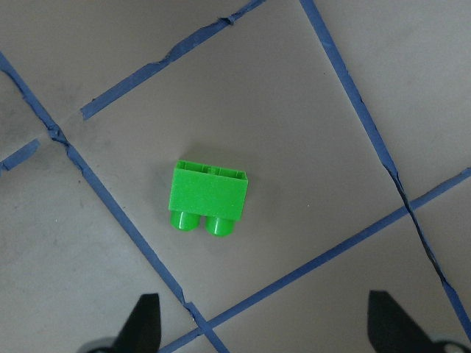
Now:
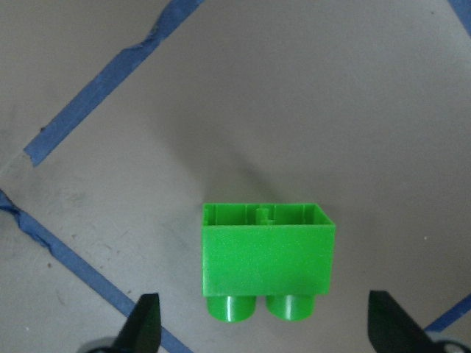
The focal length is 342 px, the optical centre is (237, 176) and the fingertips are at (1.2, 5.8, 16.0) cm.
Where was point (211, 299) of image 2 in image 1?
[172, 213]
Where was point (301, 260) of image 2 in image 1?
[227, 197]
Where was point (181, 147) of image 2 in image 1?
[171, 125]
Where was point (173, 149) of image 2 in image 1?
[166, 125]
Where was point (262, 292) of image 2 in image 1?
[202, 212]
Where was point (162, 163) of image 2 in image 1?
[158, 132]
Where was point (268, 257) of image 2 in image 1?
[209, 192]
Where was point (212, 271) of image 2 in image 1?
[176, 194]
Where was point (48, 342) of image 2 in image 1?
[67, 231]
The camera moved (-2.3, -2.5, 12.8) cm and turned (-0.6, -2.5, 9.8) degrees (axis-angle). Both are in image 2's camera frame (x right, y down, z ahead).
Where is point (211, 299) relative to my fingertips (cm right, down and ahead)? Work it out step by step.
Match in image 1: (172, 213)
Lens distortion: small
With the camera's turn undone = (172, 213) rotated by (0.6, 2.5, -9.8) degrees = (194, 218)
Shift in y = 218 − 299 = -81 px
Pixels from centre = 218 − 176 = 42 px
Depth = (focal length × move down − pixels from centre × move ahead) ÷ shift = (342 × (-2.5) − 42 × 12.8) ÷ (-81) = (-855 − 537.6) ÷ (-81) = -1392.6 ÷ (-81) = 17.2 cm
Right of the camera = (x − centre x) × depth ÷ focal length = (211 − 237) × 17.2 ÷ 342 = -1.3 cm
Down from the camera = (y − centre y) × depth ÷ focal length = (299 − 176) × 17.2 ÷ 342 = 6.2 cm
From the fingertips = (right, down, depth) − fingertips = (-1.3, 6.2, 17.2) − (1.2, 5.8, 16.0) = (-2.5, 0.4, 1.2) cm
Between the fingers? maybe
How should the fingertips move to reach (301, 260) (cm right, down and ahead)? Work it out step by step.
Match in image 1: (227, 197)
Lens distortion: small
With the camera's turn undone = (227, 197) rotated by (0.6, 2.5, -9.8) degrees = (245, 194)
Shift in y = 194 − 260 = -66 px
Pixels from centre = 194 − 176 = 18 px
Depth = (focal length × move down − pixels from centre × move ahead) ÷ shift = (342 × (-2.5) − 18 × 12.8) ÷ (-66) = (-855 − 230.4) ÷ (-66) = -1085.4 ÷ (-66) = 16.4 cm
Right of the camera = (x − centre x) × depth ÷ focal length = (301 − 237) × 16.4 ÷ 342 = 3.1 cm
Down from the camera = (y − centre y) × depth ÷ focal length = (260 − 176) × 16.4 ÷ 342 = 4.0 cm
From the fingertips = (right, down, depth) − fingertips = (3.1, 4.0, 16.4) − (1.2, 5.8, 16.0) = (1.9, -1.8, 0.4) cm
Between the fingers? maybe
